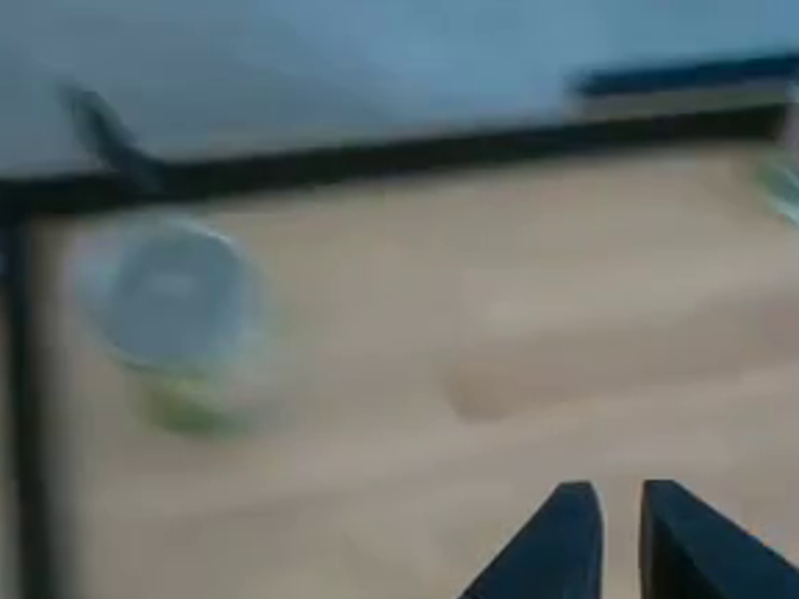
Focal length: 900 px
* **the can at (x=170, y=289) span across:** 6cm.
